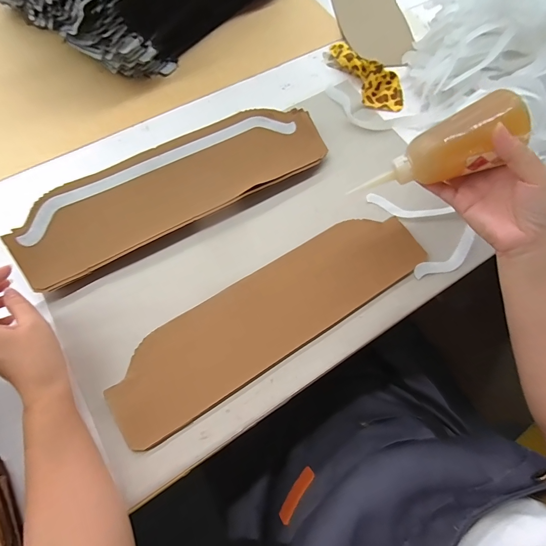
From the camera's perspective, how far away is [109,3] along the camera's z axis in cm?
41.0

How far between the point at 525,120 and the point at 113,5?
1.681 ft

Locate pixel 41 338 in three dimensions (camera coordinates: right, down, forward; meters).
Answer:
(-0.227, 0.065, 0.304)

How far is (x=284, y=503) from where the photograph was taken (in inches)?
15.42

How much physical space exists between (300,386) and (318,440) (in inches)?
4.60

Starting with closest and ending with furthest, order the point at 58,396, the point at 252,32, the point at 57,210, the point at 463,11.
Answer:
the point at 58,396, the point at 57,210, the point at 463,11, the point at 252,32

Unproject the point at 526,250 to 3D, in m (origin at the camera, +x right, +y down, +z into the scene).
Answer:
(0.248, -0.022, 0.303)

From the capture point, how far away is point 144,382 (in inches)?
13.70

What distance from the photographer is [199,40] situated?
0.538 metres

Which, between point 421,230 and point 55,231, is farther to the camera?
point 421,230

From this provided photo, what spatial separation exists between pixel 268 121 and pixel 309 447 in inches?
17.80

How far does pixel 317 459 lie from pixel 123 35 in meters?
0.645

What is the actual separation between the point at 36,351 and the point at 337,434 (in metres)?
0.355

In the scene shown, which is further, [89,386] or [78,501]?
[89,386]

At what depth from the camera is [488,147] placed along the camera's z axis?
0.951 feet

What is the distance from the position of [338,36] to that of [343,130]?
0.699 feet

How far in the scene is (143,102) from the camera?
0.495m

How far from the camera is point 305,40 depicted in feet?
1.821

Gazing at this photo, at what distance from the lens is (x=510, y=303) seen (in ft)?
1.099

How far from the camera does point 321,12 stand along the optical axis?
58.0 centimetres

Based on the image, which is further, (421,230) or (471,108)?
(421,230)

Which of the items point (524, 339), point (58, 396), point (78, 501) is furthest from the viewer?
point (524, 339)

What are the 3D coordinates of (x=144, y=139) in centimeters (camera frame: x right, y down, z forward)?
(-19.2, -20.0, 46.4)
